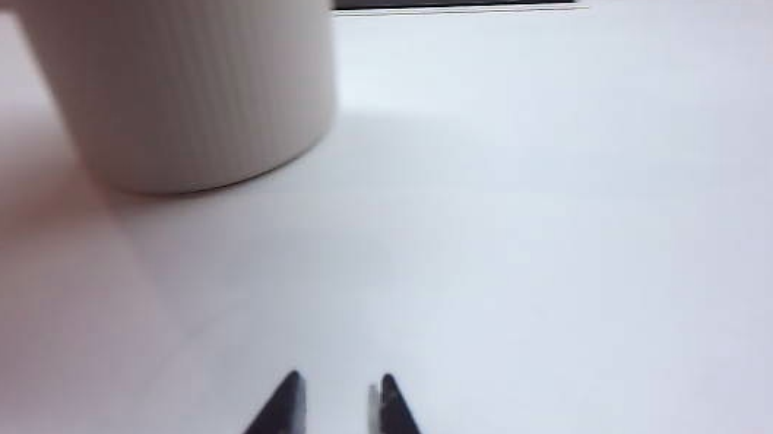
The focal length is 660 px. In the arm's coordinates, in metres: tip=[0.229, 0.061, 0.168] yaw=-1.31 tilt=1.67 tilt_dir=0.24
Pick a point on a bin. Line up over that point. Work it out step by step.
Bin: pixel (179, 21)
Going straight down, the gripper lands: below the picture
Offset right in the picture ≈ -0.125 m
Offset up in the picture ≈ 0.289 m
Picture right, in the arm's axes = (cos(yaw), sin(yaw)) = (cos(-1.31), sin(-1.31)) = (0.258, -0.966)
Picture up, in the arm's axes = (-sin(yaw), cos(yaw)) = (0.966, 0.258)
Move = offset right × picture right + offset up × picture up = -0.125 × (0.258, -0.966) + 0.289 × (0.966, 0.258) = (0.247, 0.195) m
Goal = tip + move = (0.229, 0.061) + (0.247, 0.195) = (0.476, 0.256) m
Length of the move = √(0.247² + 0.195²) = 0.315 m
Lined up before the move (within 0.02 m)? 0.315 ≥ 0.02, so no
